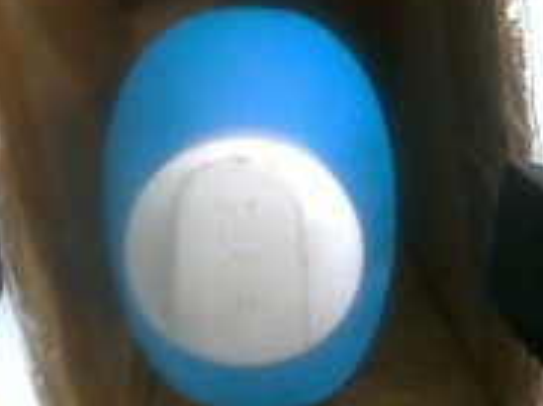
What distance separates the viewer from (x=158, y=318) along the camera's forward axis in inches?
3.68

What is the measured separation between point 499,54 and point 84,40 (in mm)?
121

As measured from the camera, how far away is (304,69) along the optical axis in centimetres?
10.8

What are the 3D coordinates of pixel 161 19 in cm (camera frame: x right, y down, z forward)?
(-4.5, -7.6, 25.8)

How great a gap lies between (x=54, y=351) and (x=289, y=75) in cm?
7.2

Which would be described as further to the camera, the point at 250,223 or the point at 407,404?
the point at 407,404

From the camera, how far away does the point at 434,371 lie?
0.571ft

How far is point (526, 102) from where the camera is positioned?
0.369 feet

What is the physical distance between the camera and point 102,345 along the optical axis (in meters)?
0.15

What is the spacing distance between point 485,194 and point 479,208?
0.044ft

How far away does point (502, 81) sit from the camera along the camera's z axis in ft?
0.37

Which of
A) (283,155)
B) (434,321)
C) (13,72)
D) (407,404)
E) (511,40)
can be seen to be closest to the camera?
(283,155)

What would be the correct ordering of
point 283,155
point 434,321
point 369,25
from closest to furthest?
1. point 283,155
2. point 434,321
3. point 369,25

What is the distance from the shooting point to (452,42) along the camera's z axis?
0.445 ft

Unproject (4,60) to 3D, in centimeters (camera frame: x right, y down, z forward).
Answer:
(-5.5, -2.9, 12.6)

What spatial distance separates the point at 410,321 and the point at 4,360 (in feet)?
0.73

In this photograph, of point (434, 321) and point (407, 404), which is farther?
point (434, 321)

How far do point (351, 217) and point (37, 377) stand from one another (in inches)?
2.95

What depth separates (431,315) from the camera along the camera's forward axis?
0.20 meters

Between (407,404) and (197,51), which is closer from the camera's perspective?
(197,51)

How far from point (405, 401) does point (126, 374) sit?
0.228 feet

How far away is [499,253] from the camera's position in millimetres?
101

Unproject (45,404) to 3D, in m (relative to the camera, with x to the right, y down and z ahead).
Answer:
(-0.046, 0.041, 0.127)
